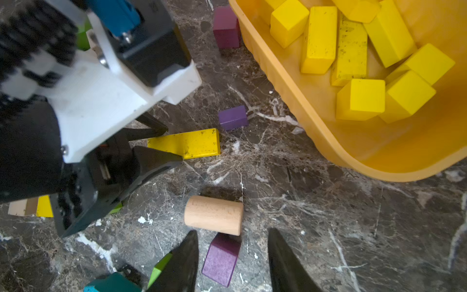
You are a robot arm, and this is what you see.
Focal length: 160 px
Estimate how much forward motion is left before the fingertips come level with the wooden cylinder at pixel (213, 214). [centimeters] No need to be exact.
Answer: That'd be 6 centimeters.
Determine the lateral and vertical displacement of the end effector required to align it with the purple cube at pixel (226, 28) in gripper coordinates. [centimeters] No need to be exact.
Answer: In the end effector's frame, pointing the fingers straight at the purple cube at pixel (226, 28) calls for a shift of 1 centimeter to the left and 12 centimeters up.
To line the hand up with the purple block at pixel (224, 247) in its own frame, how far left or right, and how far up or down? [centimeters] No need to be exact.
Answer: The sideways and vertical offset from the gripper's axis to the purple block at pixel (224, 247) is 1 centimeter to the left and 7 centimeters down.
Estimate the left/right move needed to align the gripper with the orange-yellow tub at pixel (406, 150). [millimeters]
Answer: 159 millimeters to the right, approximately.
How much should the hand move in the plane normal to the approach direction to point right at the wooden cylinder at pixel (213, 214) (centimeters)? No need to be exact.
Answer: Move 2 centimeters to the left and 5 centimeters down.
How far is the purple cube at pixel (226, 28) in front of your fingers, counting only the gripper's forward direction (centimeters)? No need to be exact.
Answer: 17 centimeters.
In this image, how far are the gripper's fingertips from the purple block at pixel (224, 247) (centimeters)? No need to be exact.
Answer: About 8 centimeters.
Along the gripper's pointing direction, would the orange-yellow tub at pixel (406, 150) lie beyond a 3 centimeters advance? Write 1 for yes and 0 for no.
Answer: 1
